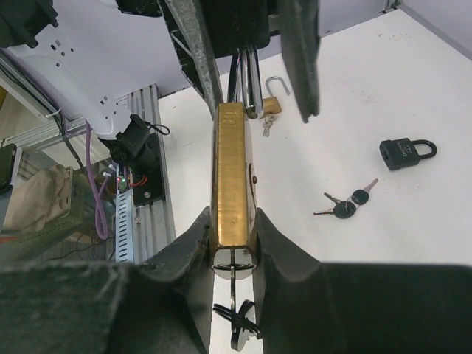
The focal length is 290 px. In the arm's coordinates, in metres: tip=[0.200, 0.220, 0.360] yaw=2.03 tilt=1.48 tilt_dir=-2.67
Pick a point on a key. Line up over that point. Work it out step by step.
Key: pixel (359, 197)
Where the gripper would land: (290, 317)
Offset right in the image ≈ 0.139 m
Offset up in the image ≈ 0.184 m
Image right, in the arm's axes = (cos(yaw), sin(yaw)) = (cos(2.03), sin(2.03)) = (-0.443, 0.896)
Image up, in the arm's axes = (-sin(yaw), cos(yaw)) = (-0.896, -0.443)
Move = offset right · image right + offset up · image up = 0.139 · (-0.443, 0.896) + 0.184 · (-0.896, -0.443) = (-0.226, 0.043) m
Target = tip + move = (0.200, 0.220) + (-0.226, 0.043) = (-0.026, 0.263) m
Length of the move = √((-0.226)² + 0.043²) = 0.230 m
Lined up already (within 0.02 m)? 0.230 ≥ 0.02, so no
